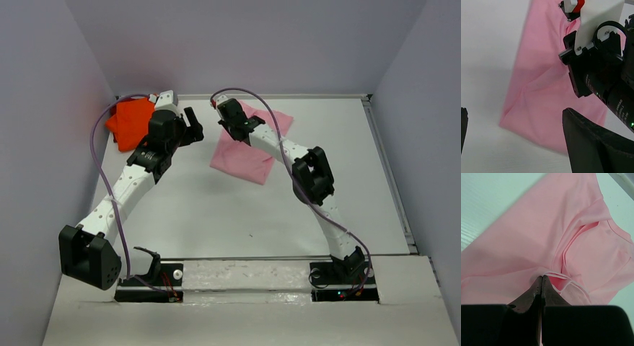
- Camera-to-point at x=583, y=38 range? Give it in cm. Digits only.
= 24.1
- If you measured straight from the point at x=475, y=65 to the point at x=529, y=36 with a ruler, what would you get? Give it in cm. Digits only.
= 14.0
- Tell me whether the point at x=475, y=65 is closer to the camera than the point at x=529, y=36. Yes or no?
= Yes.
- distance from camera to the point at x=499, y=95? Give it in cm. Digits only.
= 38.2
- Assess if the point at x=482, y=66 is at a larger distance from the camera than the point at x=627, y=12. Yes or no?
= No.
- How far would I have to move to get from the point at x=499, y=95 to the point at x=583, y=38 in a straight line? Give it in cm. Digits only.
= 20.8
